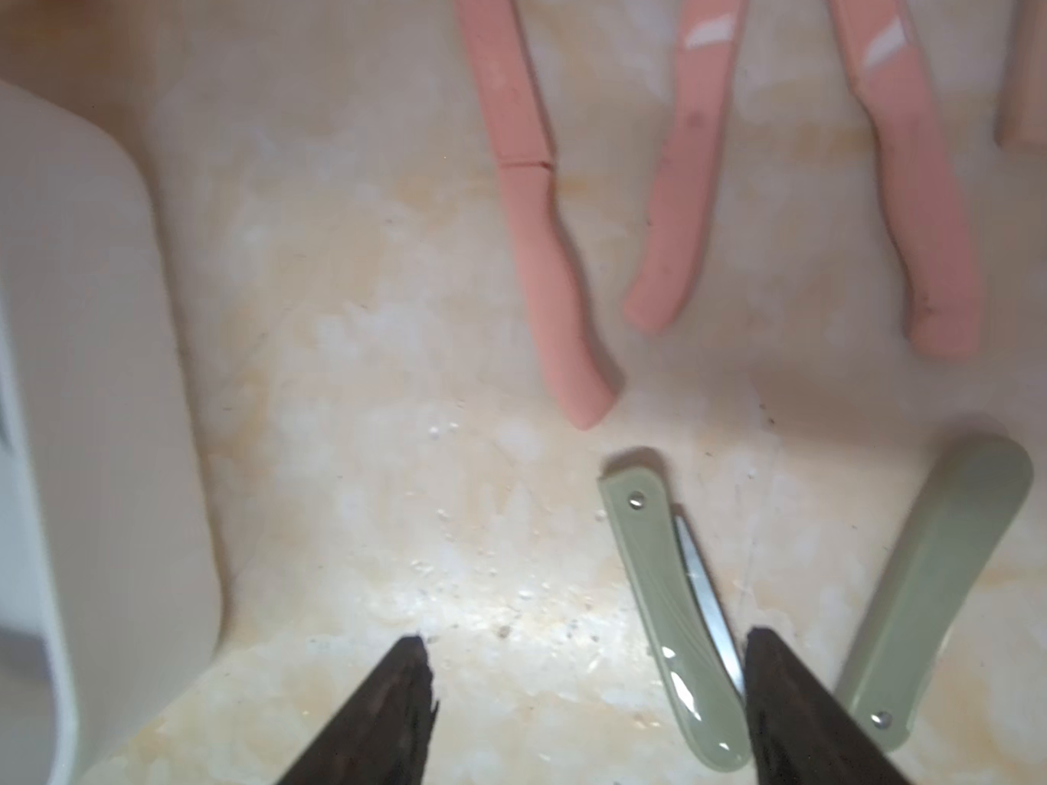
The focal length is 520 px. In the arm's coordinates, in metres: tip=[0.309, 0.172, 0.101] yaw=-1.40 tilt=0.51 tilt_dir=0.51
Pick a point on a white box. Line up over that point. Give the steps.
White box: at (103, 408)
Where the gripper would land: (624, 547)
Gap right in the image ≈ -0.169 m
Gap up in the image ≈ 0.042 m
Image right, in the arm's axes = (cos(yaw), sin(yaw)) = (cos(-1.40), sin(-1.40)) = (0.170, -0.985)
Image up, in the arm's axes = (-sin(yaw), cos(yaw)) = (0.985, 0.170)
Move = gap right × image right + gap up × image up = -0.169 × (0.170, -0.985) + 0.042 × (0.985, 0.170) = (0.013, 0.174) m
New position = tip + move = (0.309, 0.172) + (0.013, 0.174) = (0.322, 0.346) m
Length of the move = √(0.013² + 0.174²) = 0.174 m
Lined up already (within 0.02 m)? 0.174 ≥ 0.02, so no
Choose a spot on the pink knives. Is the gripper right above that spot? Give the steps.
Pink knives: at (540, 208)
Where the gripper would land: (624, 547)
Gap right in the image ≈ -0.031 m
Gap up in the image ≈ 0.110 m
Image right, in the arm's axes = (cos(yaw), sin(yaw)) = (cos(-1.40), sin(-1.40)) = (0.170, -0.985)
Image up, in the arm's axes = (-sin(yaw), cos(yaw)) = (0.985, 0.170)
Move = gap right × image right + gap up × image up = -0.031 × (0.170, -0.985) + 0.110 × (0.985, 0.170) = (0.103, 0.049) m
New position = tip + move = (0.309, 0.172) + (0.103, 0.049) = (0.412, 0.221) m
Length of the move = √(0.103² + 0.049²) = 0.114 m
Lined up (within 0.02 m)? 0.114 ≥ 0.02, so no
